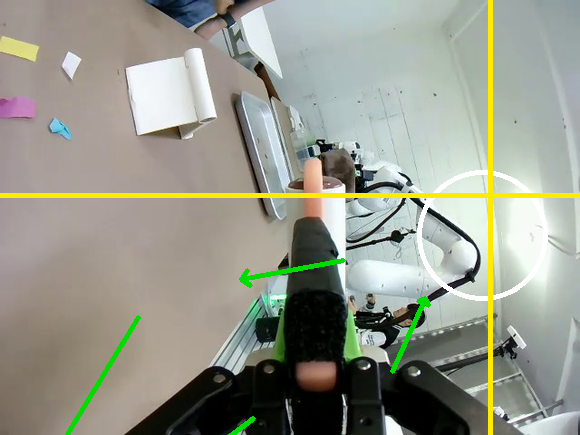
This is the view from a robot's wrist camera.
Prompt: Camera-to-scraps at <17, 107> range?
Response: 210mm

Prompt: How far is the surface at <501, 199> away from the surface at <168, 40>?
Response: 3503mm

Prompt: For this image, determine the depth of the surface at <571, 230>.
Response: 1817mm

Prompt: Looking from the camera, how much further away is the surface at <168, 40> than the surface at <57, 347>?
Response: 298mm

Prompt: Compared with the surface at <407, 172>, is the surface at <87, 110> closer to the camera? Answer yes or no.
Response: Yes

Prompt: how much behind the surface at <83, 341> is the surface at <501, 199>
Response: 2751mm

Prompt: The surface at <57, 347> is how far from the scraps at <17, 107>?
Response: 216mm

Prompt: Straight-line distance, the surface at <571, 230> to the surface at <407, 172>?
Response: 2026mm

